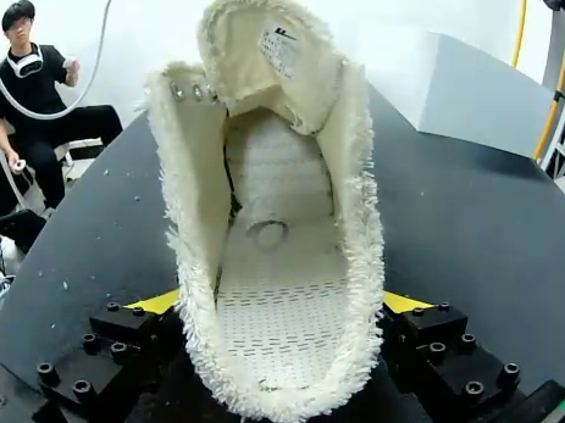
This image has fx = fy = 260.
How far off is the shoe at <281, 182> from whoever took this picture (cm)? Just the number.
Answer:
15.3
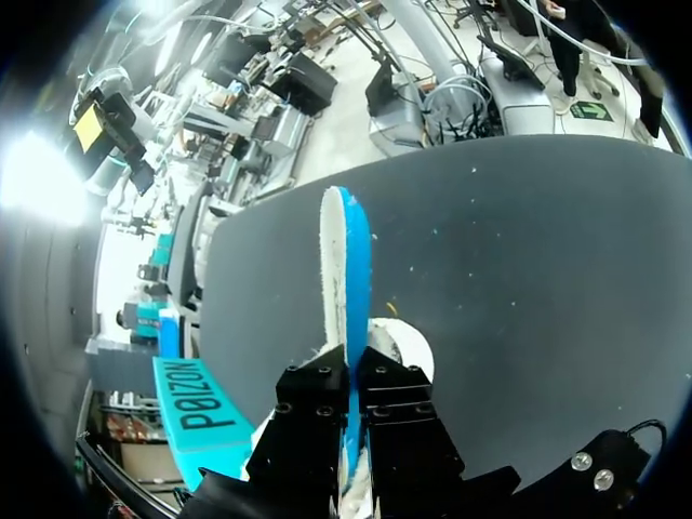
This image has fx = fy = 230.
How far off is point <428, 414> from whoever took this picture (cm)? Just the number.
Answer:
6.4
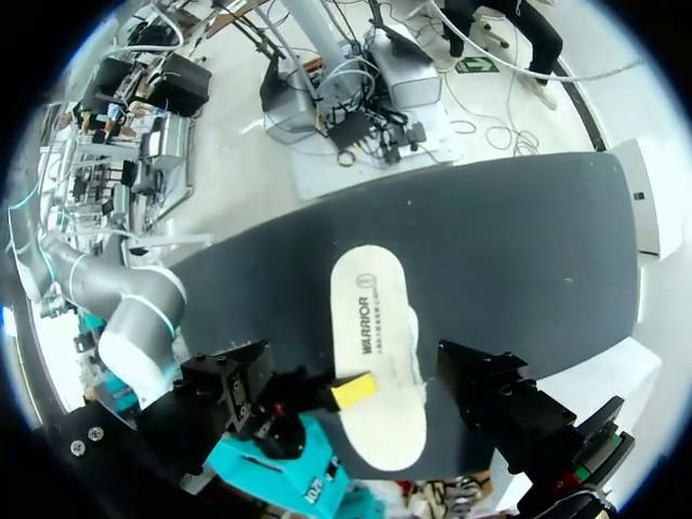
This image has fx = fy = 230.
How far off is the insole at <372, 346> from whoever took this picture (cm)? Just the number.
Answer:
19.1
